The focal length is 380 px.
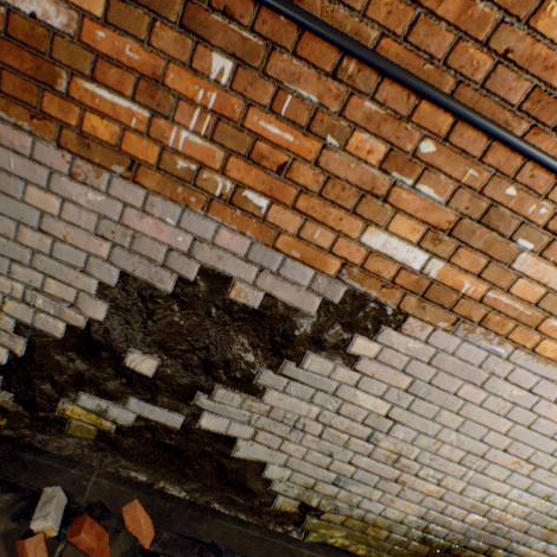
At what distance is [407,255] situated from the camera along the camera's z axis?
1.68 m

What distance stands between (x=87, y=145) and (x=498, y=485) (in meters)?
2.72

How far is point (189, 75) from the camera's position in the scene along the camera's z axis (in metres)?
1.43

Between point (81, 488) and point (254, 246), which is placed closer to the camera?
point (254, 246)

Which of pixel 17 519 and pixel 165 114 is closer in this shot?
pixel 165 114

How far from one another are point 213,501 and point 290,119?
2093 millimetres

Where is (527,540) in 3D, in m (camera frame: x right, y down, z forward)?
(1.56, 1.65, 2.33)

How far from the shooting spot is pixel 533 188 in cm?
157

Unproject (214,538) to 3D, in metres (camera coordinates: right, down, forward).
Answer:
(-0.39, 1.57, 2.12)

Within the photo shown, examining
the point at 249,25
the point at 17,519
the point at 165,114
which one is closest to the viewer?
the point at 249,25

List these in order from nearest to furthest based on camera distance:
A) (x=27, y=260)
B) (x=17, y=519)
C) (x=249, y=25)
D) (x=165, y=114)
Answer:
(x=249, y=25) → (x=165, y=114) → (x=27, y=260) → (x=17, y=519)

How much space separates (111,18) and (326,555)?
2868 mm

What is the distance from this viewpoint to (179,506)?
6.68 feet

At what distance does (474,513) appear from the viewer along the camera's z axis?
2.24m

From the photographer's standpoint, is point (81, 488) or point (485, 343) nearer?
point (485, 343)

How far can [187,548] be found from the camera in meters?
2.06

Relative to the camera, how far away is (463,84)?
1431 mm

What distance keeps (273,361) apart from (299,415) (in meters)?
0.36

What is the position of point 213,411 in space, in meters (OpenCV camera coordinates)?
(-0.35, 0.71, 1.92)

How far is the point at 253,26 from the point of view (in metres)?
1.37

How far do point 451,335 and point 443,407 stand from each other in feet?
1.41

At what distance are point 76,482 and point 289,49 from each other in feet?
7.59

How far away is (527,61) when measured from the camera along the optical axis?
4.56 feet
